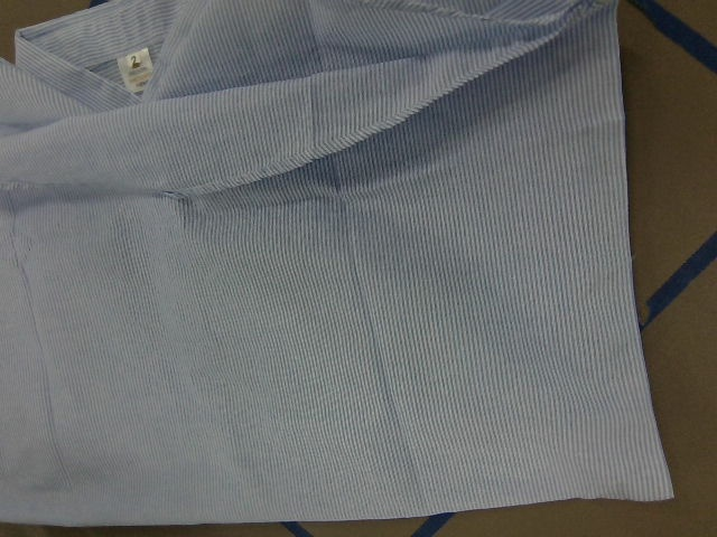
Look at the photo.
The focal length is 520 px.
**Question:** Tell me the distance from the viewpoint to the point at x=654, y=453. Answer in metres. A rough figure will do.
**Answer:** roughly 0.28 metres

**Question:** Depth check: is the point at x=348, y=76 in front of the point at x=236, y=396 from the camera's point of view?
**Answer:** yep

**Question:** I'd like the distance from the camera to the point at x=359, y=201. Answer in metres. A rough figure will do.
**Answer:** roughly 0.30 metres

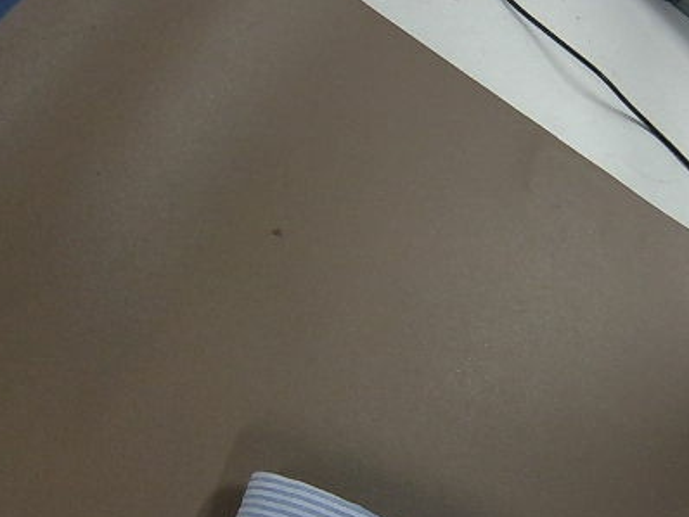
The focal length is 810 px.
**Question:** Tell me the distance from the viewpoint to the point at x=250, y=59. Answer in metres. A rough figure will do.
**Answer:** roughly 0.31 metres

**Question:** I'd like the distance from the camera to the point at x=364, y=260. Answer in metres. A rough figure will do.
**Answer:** roughly 0.30 metres

